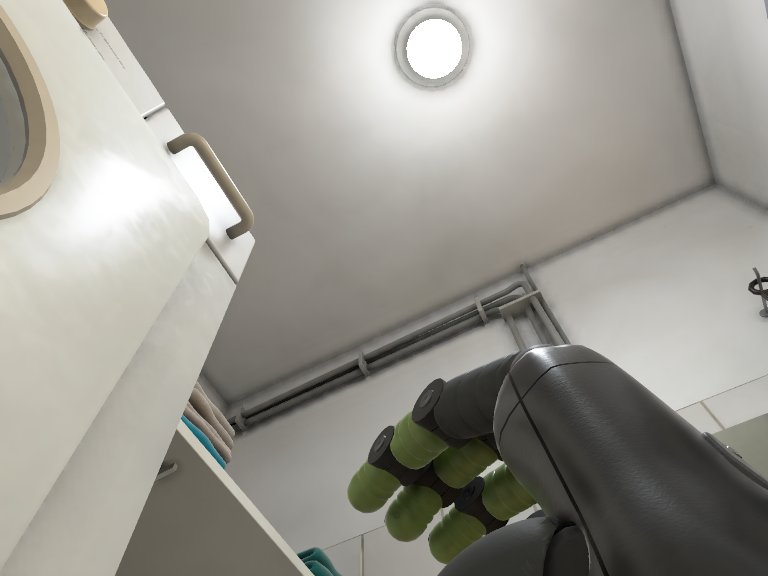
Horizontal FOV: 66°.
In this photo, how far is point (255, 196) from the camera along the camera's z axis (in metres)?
1.502

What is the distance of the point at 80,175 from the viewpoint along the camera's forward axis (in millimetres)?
409

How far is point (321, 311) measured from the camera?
1658mm

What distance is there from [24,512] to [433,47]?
1.207 meters

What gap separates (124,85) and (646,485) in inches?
24.69

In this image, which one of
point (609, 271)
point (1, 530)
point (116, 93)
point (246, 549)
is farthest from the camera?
point (609, 271)

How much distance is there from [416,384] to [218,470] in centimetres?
77.8

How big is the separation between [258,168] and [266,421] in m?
0.676

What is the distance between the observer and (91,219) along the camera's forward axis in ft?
1.306

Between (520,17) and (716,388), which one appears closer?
(716,388)

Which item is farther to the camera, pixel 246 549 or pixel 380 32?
pixel 380 32

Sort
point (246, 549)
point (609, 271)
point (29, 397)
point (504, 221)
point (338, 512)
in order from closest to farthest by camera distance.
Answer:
point (29, 397)
point (246, 549)
point (338, 512)
point (609, 271)
point (504, 221)

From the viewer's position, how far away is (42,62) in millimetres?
427

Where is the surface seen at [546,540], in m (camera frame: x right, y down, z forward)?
(0.025, 0.040, 0.092)

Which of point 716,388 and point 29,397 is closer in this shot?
point 29,397

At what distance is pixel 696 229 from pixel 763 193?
15.3 cm

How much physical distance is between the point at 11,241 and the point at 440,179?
1.254m

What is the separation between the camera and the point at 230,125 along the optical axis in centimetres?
142.1

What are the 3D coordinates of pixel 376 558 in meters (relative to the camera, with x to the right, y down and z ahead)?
(-0.013, 0.480, 1.047)

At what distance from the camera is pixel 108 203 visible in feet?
1.398

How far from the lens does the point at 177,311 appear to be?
501mm

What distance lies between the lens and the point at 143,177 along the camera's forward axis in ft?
1.616

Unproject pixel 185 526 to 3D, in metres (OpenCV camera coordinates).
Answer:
(-0.243, 0.292, 0.722)
